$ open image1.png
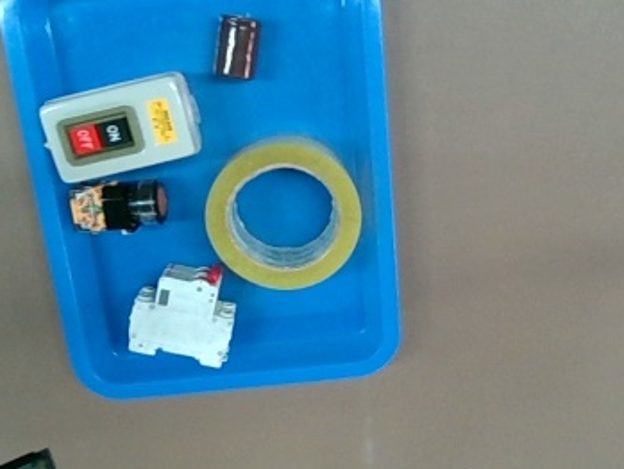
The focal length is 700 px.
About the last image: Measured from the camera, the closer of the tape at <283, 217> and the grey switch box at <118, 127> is the grey switch box.
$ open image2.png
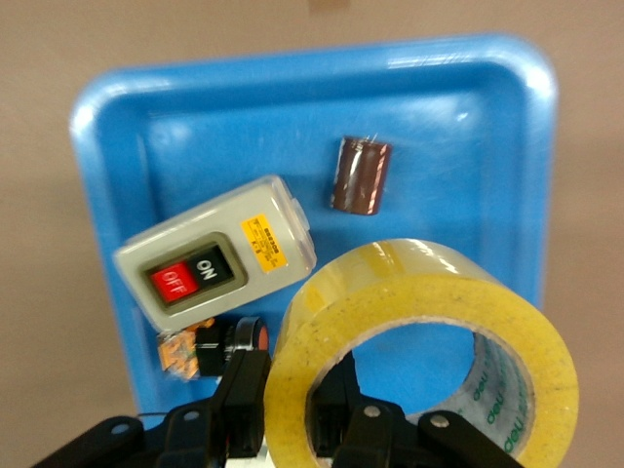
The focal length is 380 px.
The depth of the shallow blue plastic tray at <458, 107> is twenty-three centimetres.
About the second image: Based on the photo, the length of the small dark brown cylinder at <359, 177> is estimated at four centimetres.
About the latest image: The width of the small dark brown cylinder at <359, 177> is three centimetres.
